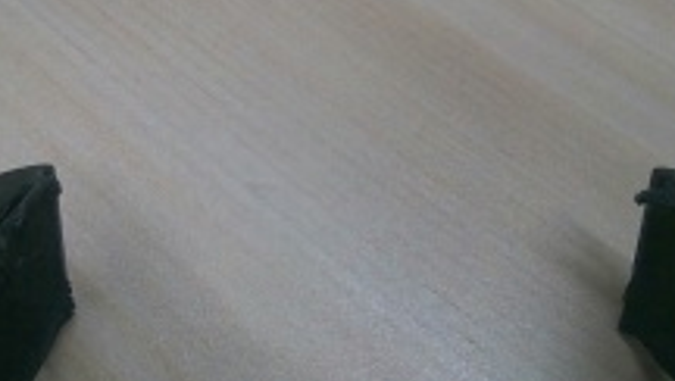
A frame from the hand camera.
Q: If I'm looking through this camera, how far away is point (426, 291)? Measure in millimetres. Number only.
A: 108
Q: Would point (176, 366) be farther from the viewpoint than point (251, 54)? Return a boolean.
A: False
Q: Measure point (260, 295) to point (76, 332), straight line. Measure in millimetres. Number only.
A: 28
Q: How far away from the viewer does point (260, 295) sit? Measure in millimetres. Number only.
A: 106
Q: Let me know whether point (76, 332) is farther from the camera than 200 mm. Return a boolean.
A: False
